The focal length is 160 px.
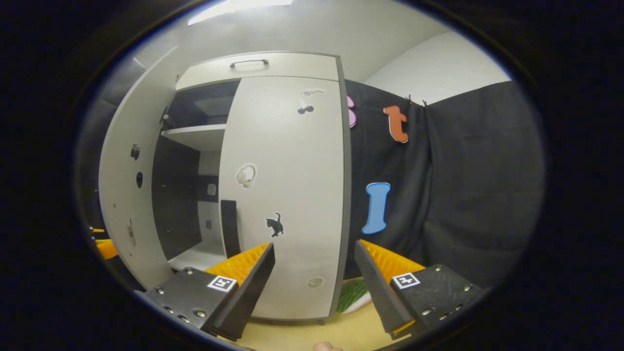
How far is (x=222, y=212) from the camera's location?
0.213 metres

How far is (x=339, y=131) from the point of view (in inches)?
12.20

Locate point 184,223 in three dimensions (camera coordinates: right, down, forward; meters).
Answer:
(-0.442, 0.171, 0.382)

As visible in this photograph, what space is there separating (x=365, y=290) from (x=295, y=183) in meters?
0.637

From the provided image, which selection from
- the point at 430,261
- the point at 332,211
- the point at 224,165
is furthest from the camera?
the point at 430,261

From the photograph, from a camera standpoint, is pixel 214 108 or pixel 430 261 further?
pixel 430 261

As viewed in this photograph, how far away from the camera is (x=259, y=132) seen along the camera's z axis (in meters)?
0.273

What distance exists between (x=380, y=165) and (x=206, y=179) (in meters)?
0.783

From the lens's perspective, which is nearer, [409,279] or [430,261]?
[409,279]

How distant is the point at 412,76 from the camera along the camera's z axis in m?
1.026

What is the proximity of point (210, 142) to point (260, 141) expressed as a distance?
25.2 centimetres

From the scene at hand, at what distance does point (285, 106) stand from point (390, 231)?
84.7 centimetres

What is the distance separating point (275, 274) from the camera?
266 millimetres

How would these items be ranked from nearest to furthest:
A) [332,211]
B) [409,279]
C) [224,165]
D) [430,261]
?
1. [409,279]
2. [224,165]
3. [332,211]
4. [430,261]

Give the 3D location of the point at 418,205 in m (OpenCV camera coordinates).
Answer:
(0.634, 0.183, 0.775)

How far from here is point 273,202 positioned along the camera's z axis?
0.272 meters

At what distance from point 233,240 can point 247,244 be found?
0.163ft

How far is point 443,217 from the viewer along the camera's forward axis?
2.186 ft

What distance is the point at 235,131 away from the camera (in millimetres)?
262

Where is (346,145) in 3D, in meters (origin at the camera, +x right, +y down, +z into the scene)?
(0.070, -0.080, 0.312)

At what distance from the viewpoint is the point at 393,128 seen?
747 millimetres

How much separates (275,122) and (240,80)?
0.195 metres

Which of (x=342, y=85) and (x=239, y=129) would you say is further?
(x=342, y=85)
